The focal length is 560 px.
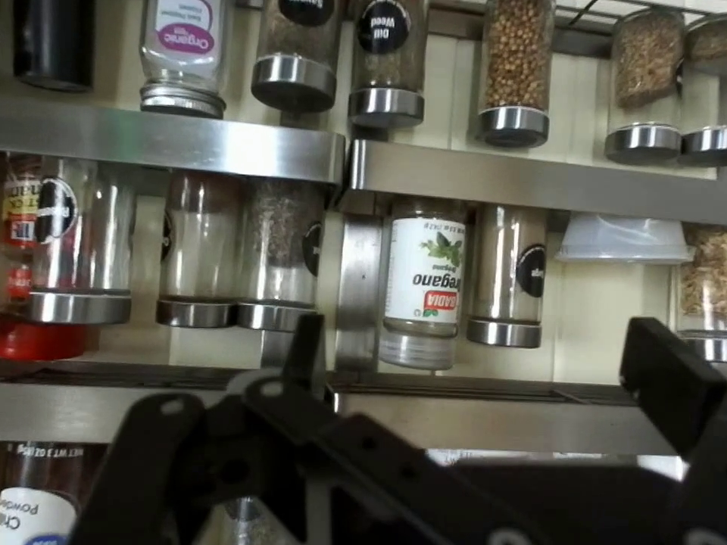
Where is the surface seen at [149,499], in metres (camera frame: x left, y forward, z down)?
(0.032, 0.084, 0.035)

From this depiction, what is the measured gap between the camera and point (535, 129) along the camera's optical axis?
1.062ft

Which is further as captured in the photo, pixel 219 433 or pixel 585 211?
pixel 585 211

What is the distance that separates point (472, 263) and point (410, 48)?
0.437 ft

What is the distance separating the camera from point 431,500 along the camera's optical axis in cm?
7.7

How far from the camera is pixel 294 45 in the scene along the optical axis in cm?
28.4

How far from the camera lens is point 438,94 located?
0.364 metres

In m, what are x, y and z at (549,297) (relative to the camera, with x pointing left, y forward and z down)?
(-0.123, 0.368, 0.017)

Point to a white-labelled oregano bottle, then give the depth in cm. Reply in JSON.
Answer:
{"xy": [426, 275], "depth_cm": 30.9}

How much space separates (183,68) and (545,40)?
0.678ft

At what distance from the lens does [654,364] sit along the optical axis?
0.463 feet

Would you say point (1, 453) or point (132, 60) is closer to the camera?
point (1, 453)

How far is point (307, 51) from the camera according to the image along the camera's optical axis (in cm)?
28.5

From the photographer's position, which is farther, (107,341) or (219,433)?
(107,341)

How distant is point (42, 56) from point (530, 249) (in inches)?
10.95

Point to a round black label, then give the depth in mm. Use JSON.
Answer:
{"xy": [533, 272], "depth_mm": 322}

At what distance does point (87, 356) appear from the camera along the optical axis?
1.070 feet

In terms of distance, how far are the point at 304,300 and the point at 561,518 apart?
0.232 metres

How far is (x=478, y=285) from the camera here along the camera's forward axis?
32.9 cm
